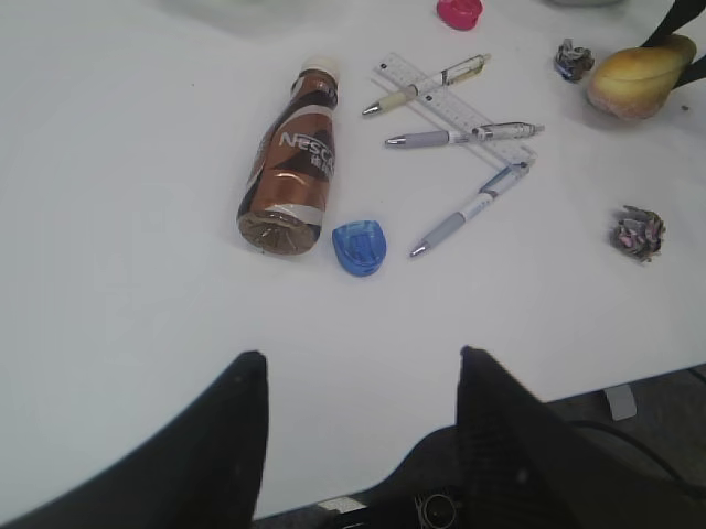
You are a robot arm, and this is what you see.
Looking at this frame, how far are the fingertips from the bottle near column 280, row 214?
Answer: Roughly 24.2 centimeters.
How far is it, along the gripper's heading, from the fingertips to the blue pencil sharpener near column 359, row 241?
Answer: Roughly 26.9 centimeters.
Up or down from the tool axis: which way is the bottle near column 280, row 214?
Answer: Down.
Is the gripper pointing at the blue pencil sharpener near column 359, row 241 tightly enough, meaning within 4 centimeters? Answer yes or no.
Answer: No.
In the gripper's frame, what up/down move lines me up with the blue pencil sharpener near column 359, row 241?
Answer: 6.6 centimeters down.
